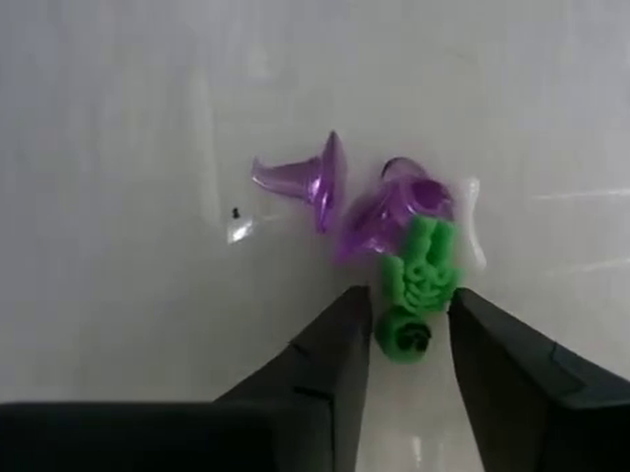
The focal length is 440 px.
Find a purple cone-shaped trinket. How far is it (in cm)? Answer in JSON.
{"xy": [303, 180], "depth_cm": 10.7}
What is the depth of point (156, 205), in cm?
10.2
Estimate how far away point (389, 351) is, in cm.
9.7
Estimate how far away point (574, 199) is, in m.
0.120
